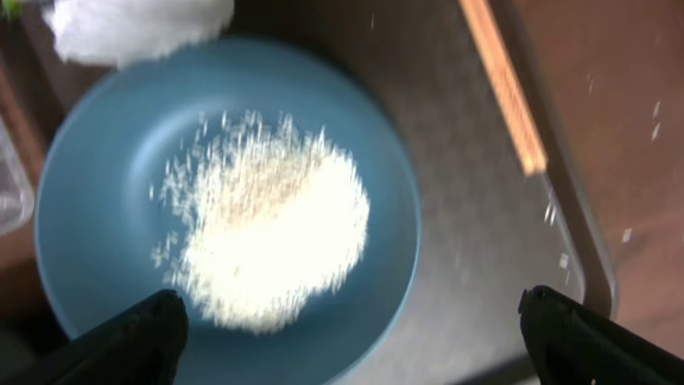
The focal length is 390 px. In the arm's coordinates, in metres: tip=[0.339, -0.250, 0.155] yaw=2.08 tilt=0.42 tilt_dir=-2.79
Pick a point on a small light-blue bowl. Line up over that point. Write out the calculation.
Small light-blue bowl: at (103, 225)
Spot straight below the gripper: (331, 214)
Gap right in the image ≈ -0.136 m
Gap up in the image ≈ -0.005 m
Image right, in the arm's axes = (cos(yaw), sin(yaw)) = (cos(2.08), sin(2.08)) = (-0.487, 0.873)
Image up, in the arm's axes = (-sin(yaw), cos(yaw)) = (-0.873, -0.487)
Move = gap right * image right + gap up * image up = -0.136 * (-0.487, 0.873) + (-0.005) * (-0.873, -0.487) = (0.071, -0.116) m
Goal = tip + move = (0.339, -0.250) + (0.071, -0.116) = (0.410, -0.366) m
Length of the move = sqrt(0.071^2 + (-0.116)^2) = 0.136 m
Lined up already (within 0.02 m)? 0.136 >= 0.02, so no
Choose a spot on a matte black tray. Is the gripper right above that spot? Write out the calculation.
Matte black tray: at (367, 10)
Spot straight below the gripper: (331, 214)
Gap right in the image ≈ 0.021 m
Gap up in the image ≈ 0.132 m
Image right, in the arm's axes = (cos(yaw), sin(yaw)) = (cos(2.08), sin(2.08)) = (-0.487, 0.873)
Image up, in the arm's axes = (-sin(yaw), cos(yaw)) = (-0.873, -0.487)
Move = gap right * image right + gap up * image up = 0.021 * (-0.487, 0.873) + 0.132 * (-0.873, -0.487) = (-0.125, -0.046) m
Goal = tip + move = (0.339, -0.250) + (-0.125, -0.046) = (0.214, -0.296) m
Length of the move = sqrt((-0.125)^2 + (-0.046)^2) = 0.133 m
Lined up (within 0.02 m)? 0.133 >= 0.02, so no
